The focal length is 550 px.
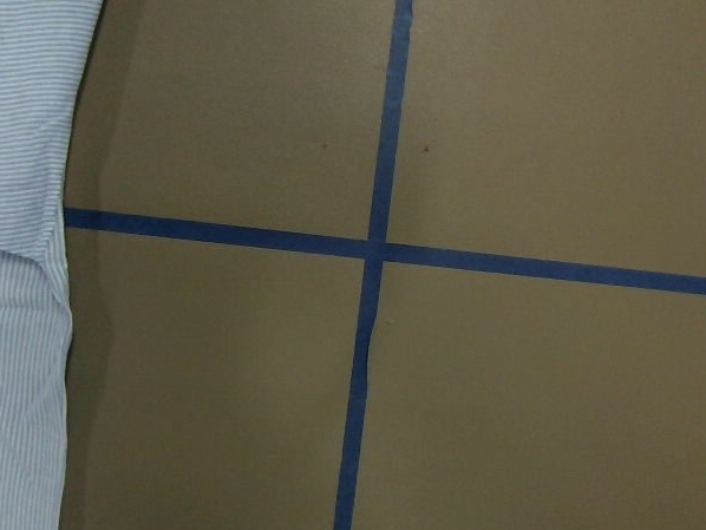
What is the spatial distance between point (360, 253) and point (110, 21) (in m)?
0.17

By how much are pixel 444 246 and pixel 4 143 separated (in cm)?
22.5

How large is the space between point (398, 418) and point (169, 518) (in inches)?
5.15

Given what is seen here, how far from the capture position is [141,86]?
275mm

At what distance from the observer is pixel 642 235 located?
0.30 m

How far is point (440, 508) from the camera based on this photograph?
0.977 ft

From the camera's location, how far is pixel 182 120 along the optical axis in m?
0.28

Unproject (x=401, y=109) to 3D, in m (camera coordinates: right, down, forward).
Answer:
(0.026, -0.082, 0.289)

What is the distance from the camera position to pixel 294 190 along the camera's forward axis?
285 millimetres

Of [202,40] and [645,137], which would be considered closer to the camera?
[202,40]

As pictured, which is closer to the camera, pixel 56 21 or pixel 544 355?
pixel 56 21

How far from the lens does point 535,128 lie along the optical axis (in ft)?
0.97

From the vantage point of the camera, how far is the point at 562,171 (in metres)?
0.30

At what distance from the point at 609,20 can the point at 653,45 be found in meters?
0.03

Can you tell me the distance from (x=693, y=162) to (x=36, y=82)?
347 millimetres

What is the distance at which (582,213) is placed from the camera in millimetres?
301

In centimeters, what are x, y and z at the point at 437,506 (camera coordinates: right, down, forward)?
(4.6, 13.2, 29.8)

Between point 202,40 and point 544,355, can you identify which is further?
point 544,355

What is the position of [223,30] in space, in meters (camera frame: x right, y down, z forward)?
(-0.066, -0.120, 0.279)

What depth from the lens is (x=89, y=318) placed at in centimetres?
27.6

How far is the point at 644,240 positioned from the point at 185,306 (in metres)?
0.25
